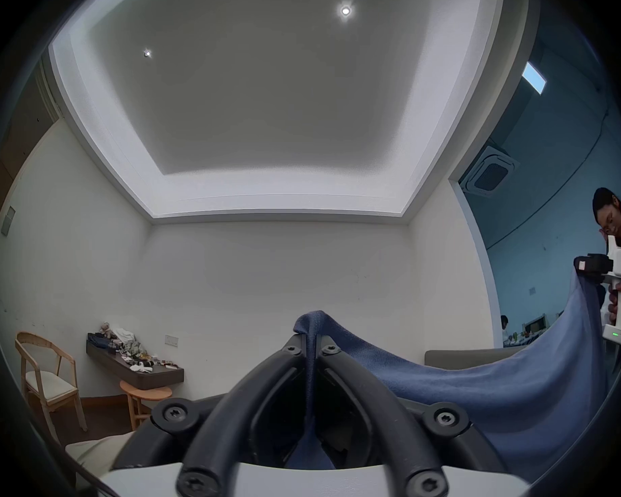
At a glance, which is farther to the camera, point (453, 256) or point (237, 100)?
point (453, 256)

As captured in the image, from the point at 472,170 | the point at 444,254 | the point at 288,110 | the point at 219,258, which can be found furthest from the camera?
the point at 472,170

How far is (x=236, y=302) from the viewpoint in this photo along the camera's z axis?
1.650 metres

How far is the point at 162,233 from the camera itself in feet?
6.477

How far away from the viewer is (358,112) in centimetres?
118.9

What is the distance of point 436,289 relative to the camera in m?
1.447

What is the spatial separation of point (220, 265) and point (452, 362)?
2.206 m

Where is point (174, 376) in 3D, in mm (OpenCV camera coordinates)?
(-1223, 1140, 1179)

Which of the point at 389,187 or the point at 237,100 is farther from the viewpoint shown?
the point at 389,187

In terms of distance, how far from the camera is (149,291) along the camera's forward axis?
1.646m

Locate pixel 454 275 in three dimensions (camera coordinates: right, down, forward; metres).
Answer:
(1.115, 0.205, 1.206)

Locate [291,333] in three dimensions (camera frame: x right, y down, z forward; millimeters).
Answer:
(-166, 727, 1537)

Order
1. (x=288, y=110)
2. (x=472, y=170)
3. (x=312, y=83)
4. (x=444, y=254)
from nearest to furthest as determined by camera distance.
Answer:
(x=312, y=83) < (x=288, y=110) < (x=444, y=254) < (x=472, y=170)

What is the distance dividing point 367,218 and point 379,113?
106.1 centimetres

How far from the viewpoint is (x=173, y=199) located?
2059 mm

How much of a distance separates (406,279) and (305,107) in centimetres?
177.4

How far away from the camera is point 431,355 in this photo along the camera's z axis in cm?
127.9

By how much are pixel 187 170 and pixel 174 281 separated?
120.7 centimetres

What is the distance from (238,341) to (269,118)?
74.09 inches

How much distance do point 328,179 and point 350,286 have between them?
3.580ft

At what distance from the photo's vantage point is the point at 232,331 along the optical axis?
5.037ft

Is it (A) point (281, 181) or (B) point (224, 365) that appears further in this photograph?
(A) point (281, 181)

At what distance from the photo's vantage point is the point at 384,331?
154.4 centimetres
